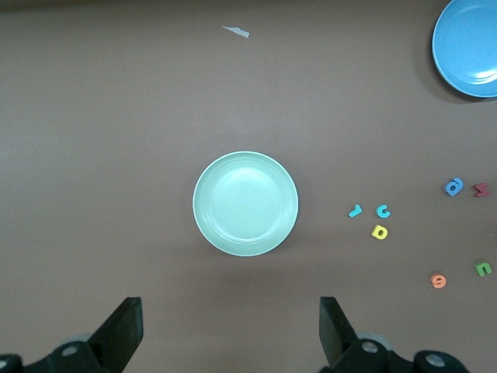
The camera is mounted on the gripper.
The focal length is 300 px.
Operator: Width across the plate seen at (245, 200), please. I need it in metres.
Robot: About 0.196m.
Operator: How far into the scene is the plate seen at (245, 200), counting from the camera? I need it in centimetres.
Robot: About 58.1cm.
